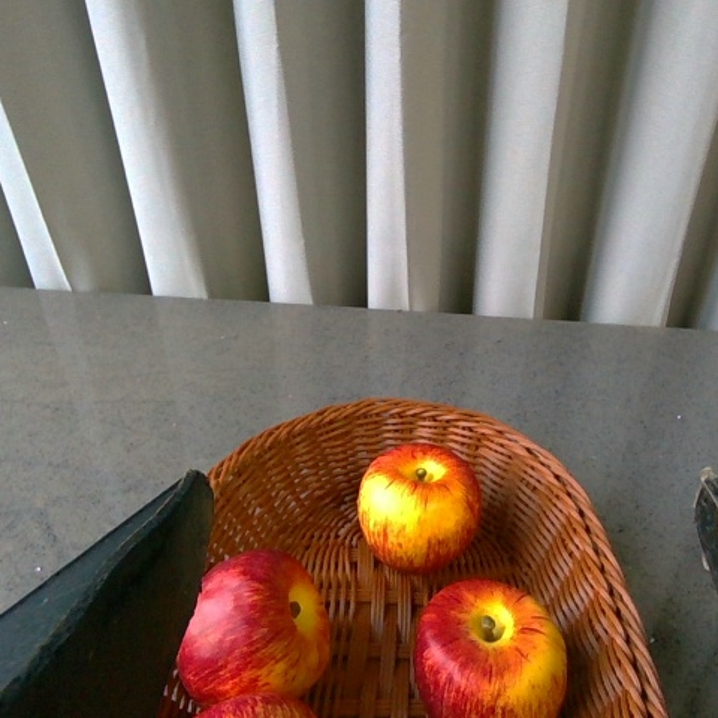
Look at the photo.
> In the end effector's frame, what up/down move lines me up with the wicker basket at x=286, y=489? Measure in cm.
20.1 centimetres down.
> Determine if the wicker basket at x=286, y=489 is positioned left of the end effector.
Yes.
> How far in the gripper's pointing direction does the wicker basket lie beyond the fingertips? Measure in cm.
22.8 centimetres.
